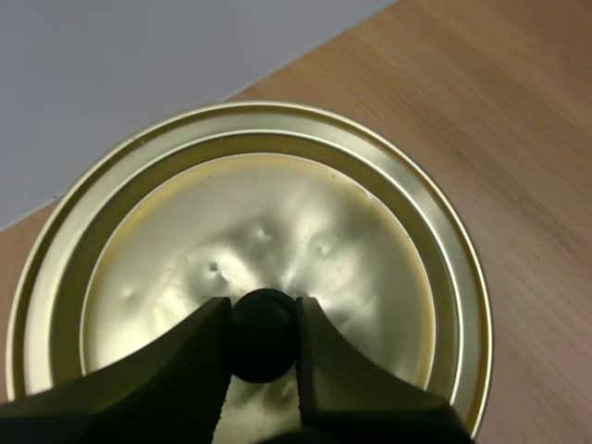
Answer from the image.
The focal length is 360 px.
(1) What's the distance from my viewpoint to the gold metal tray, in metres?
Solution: Depth: 0.158m.
